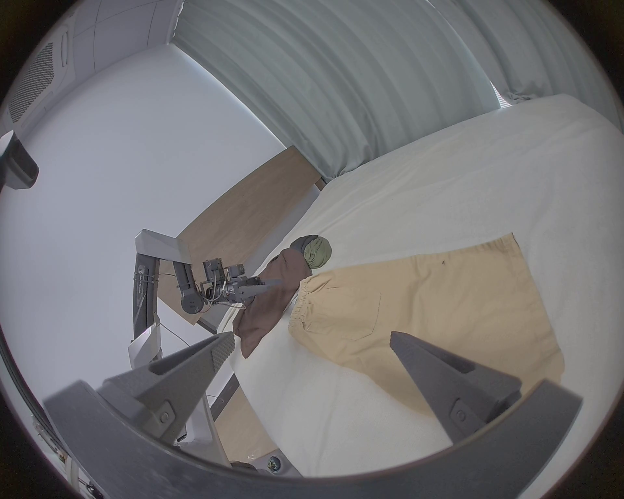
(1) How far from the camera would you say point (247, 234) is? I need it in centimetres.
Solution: 103.2 cm.
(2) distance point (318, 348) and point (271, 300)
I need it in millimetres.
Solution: 300 mm.
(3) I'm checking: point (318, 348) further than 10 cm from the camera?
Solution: Yep.
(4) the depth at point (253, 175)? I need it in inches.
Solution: 44.0 in.
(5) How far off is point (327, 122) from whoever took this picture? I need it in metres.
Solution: 1.069 m.
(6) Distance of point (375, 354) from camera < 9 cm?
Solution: Nope.
